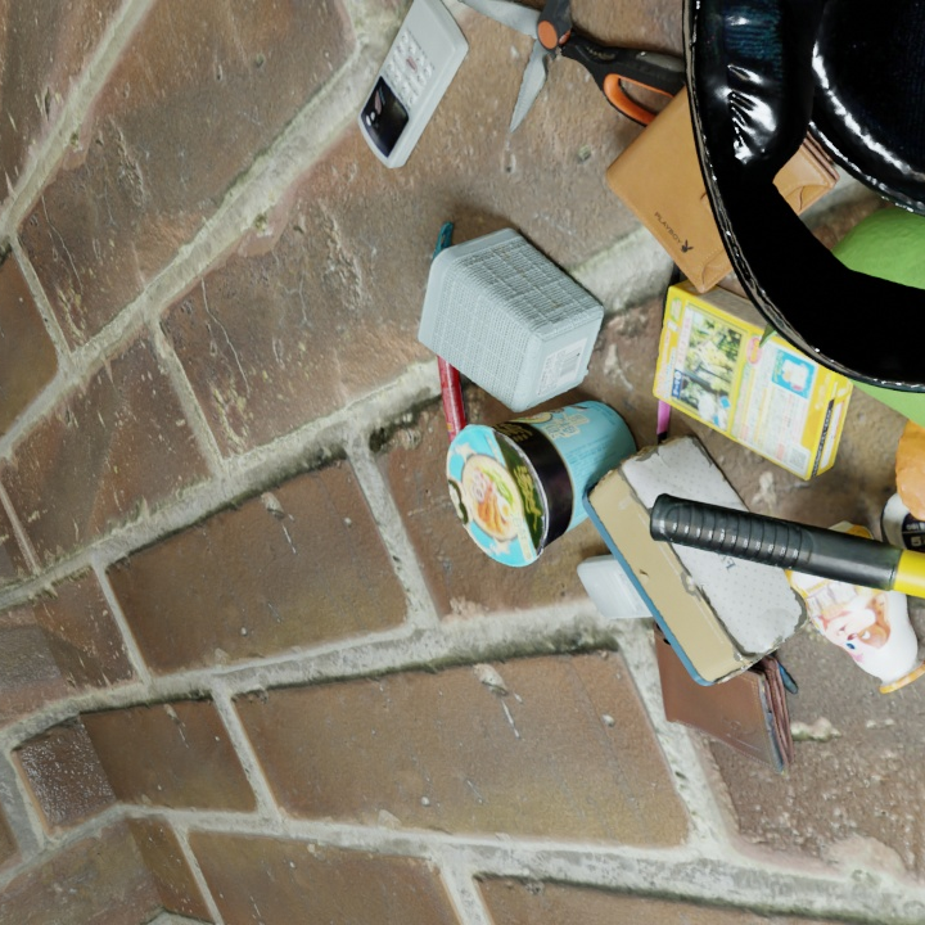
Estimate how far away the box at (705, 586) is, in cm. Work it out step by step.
Endpoints: (629, 458), (760, 659)
Actual size ≈ 17.2 cm
Apparent size = √((760 - 629)² + (659 - 458)²) = 240 px
Focal length ≈ 1180 px
Depth = focal length × actual size / apparent size = 1180 × 17.2 / 240 = 84.6 cm
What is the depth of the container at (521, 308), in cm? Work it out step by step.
Endpoints: (433, 258), (585, 376)
Actual size ≈ 14.8 cm
Apparent size = √((585 - 433)² + (376 - 258)²) = 192 px
Depth = focal length × actual size / apparent size = 1180 × 14.8 / 192 = 91.0 cm
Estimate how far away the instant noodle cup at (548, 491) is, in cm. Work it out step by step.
Endpoints: (446, 452), (635, 452)
Actual size ≈ 14.5 cm
Apparent size = 635 - 446 = 189 px
Depth = focal length × actual size / apparent size = 1180 × 14.5 / 189 = 90.5 cm
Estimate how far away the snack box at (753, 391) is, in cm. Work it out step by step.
Endpoints: (661, 327), (842, 427)
Actual size ≈ 13.8 cm
Apparent size = √((842 - 661)² + (427 - 327)²) = 207 px
Depth = focal length × actual size / apparent size = 1180 × 13.8 / 207 = 78.7 cm
